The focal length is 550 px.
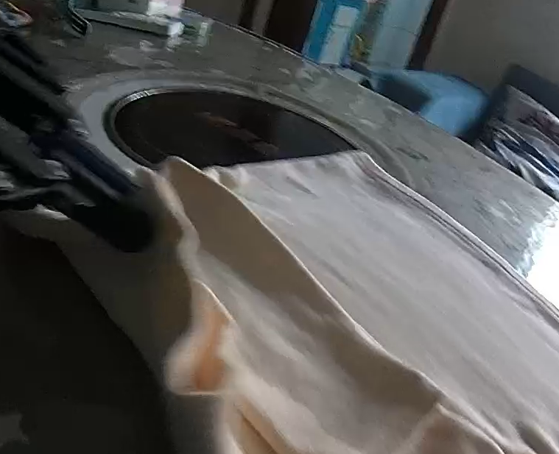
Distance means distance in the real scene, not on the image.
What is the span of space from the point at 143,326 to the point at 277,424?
0.066 m

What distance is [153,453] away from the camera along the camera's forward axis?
17.7 centimetres

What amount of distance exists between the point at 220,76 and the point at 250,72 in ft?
0.191

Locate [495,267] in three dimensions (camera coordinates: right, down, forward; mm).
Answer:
(158, 24, 381)

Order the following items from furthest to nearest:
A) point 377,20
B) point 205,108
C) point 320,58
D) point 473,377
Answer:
point 377,20 > point 320,58 > point 205,108 > point 473,377

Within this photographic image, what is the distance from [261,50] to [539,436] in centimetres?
64.6

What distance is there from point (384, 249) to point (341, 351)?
12.2cm

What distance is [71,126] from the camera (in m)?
0.212

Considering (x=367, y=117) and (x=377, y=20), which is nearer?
(x=367, y=117)

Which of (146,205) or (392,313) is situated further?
(392,313)

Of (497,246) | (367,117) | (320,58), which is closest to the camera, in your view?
(497,246)

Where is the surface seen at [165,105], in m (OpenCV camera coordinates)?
(-0.099, -0.112, 0.479)

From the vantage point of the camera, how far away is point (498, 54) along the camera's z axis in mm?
2047

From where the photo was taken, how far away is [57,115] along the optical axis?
0.210 m

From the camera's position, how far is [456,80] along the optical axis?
1.909 meters

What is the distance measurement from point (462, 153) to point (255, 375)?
1.641 feet

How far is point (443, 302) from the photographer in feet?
1.037

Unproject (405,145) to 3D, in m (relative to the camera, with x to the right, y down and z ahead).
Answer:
(0.134, -0.090, 0.573)

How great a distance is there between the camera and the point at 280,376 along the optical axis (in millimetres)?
217

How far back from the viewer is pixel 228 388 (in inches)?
7.77

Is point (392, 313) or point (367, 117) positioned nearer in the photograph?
point (392, 313)

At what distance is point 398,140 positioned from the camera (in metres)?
0.577

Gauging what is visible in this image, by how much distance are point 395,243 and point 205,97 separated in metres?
0.259
